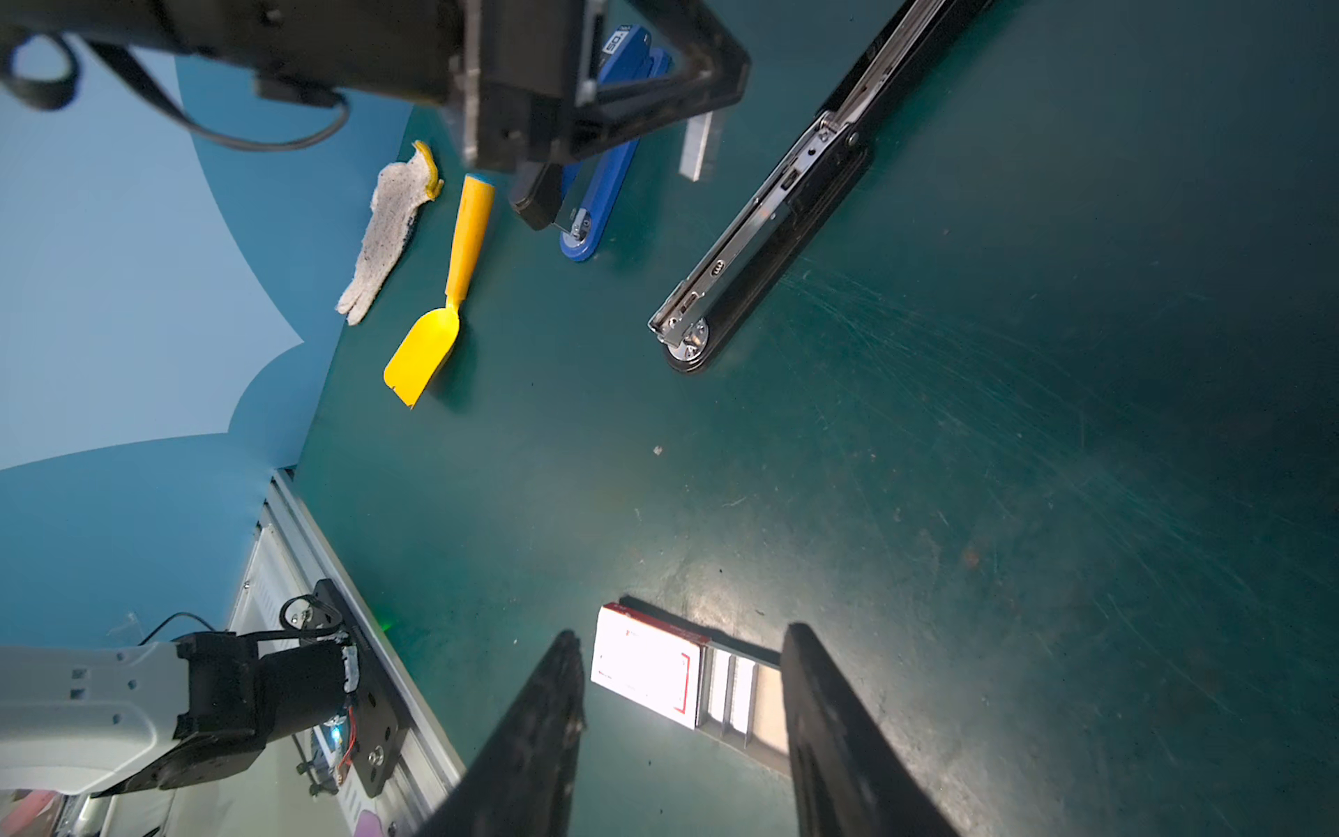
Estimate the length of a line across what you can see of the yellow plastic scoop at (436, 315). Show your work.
Real size ≈ 19.6 cm
Edges: (401, 399), (491, 185)
Size in the image = √((491 - 401)² + (399 - 185)²) = 232 px
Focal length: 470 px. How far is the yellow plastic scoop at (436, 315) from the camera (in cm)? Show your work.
Depth = focal length × real size / size in the image = 470 × 19.6 / 232 = 39.7 cm
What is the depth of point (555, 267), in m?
0.373
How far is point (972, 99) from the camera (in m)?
0.223
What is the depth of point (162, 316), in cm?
49.7
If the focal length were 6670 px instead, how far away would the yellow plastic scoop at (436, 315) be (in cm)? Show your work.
Depth = focal length × real size / size in the image = 6670 × 19.6 / 232 = 563.5 cm
